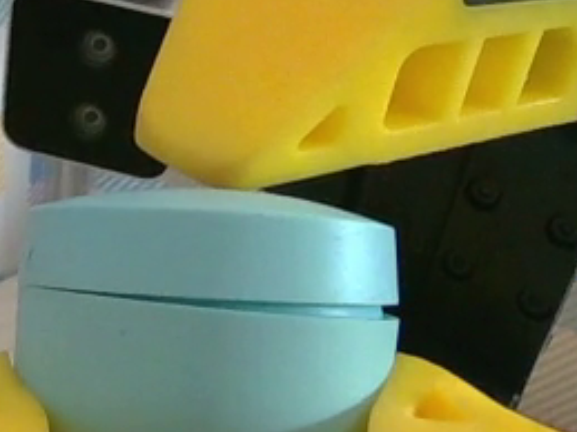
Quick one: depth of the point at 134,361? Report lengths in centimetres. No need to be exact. Approximately 7 centimetres.
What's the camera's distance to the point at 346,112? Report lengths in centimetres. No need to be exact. Approximately 10 centimetres.
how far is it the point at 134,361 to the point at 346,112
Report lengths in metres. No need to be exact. Approximately 0.04 metres.
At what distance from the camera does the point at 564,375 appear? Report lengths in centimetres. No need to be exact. Approximately 79 centimetres.
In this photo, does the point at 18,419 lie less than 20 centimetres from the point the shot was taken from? Yes.
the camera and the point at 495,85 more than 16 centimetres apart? No.
